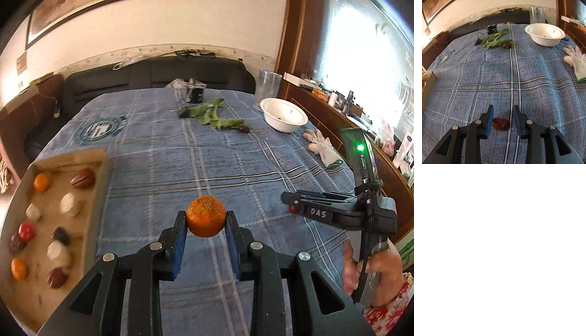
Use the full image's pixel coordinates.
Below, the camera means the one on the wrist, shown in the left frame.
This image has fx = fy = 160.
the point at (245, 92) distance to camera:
1197 mm.
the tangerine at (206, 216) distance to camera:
106 mm.
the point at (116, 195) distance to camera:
209 mm.
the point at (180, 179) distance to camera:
246 mm.
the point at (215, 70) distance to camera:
1109 mm.
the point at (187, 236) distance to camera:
181 mm.
